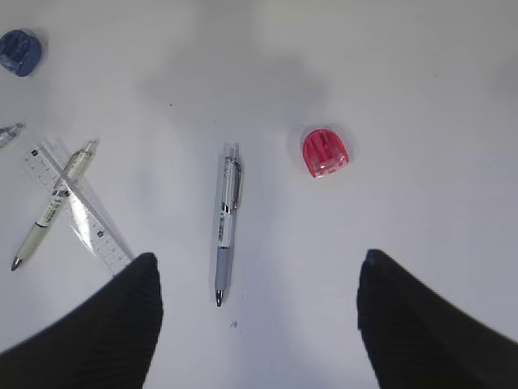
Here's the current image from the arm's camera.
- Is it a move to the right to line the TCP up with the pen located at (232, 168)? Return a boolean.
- false
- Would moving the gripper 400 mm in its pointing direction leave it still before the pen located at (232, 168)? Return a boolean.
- false
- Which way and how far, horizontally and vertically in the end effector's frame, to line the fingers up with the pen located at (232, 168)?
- 18 mm left, 70 mm down
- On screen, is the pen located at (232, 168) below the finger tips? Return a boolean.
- false
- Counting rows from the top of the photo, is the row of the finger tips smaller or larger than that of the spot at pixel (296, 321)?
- smaller
